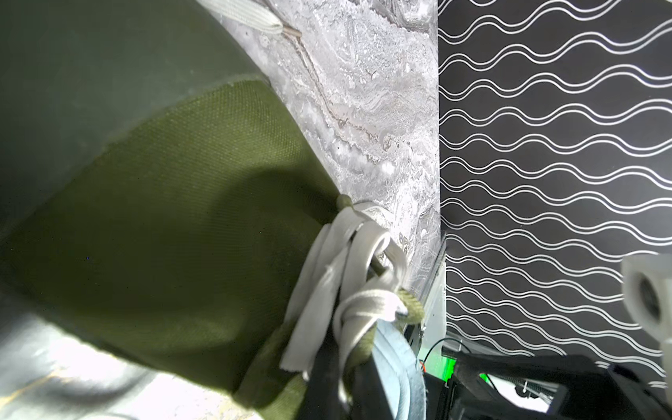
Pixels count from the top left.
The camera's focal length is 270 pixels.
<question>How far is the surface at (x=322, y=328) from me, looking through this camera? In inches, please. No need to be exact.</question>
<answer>3 in</answer>
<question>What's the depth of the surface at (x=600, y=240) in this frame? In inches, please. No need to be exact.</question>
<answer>16 in</answer>
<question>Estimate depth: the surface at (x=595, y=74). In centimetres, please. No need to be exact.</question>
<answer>33 cm</answer>
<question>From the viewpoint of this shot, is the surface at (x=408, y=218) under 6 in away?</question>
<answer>no</answer>
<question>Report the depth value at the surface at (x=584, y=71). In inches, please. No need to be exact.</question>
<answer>13 in</answer>
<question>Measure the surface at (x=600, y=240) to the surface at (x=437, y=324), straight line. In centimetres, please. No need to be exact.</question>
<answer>33 cm</answer>
